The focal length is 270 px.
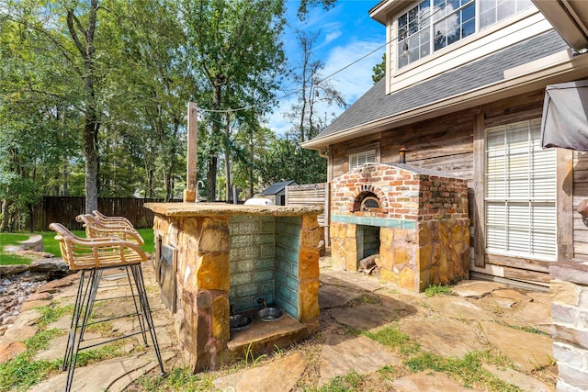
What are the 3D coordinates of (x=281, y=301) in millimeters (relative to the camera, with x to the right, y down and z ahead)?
(-136, 1157, 2914)

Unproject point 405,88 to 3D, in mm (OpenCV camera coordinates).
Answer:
(2716, -2615, 6473)

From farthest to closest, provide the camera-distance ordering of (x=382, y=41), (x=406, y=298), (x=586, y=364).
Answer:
(x=382, y=41) → (x=406, y=298) → (x=586, y=364)

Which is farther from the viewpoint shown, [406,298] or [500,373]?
[406,298]

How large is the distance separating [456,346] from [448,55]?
5.66 meters

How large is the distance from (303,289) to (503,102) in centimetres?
434

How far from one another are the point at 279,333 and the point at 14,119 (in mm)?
10759

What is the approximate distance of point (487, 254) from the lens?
4.45 m

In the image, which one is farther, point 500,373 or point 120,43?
point 120,43

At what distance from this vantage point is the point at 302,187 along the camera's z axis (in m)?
7.43

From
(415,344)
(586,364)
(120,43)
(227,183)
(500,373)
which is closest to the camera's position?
(586,364)

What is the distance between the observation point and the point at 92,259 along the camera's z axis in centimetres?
210

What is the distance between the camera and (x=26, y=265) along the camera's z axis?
15.1 ft

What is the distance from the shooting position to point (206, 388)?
1893 mm

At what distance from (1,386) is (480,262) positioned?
5834 millimetres

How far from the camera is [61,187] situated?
728 inches

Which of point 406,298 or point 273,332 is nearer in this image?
point 273,332

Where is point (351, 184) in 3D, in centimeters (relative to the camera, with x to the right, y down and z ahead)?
(104, -22, 482)

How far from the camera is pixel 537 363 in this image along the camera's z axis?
7.14ft

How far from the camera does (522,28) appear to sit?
15.3 feet

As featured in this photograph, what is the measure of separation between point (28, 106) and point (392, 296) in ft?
36.6

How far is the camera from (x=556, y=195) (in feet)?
12.2

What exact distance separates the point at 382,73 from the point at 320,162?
622 centimetres
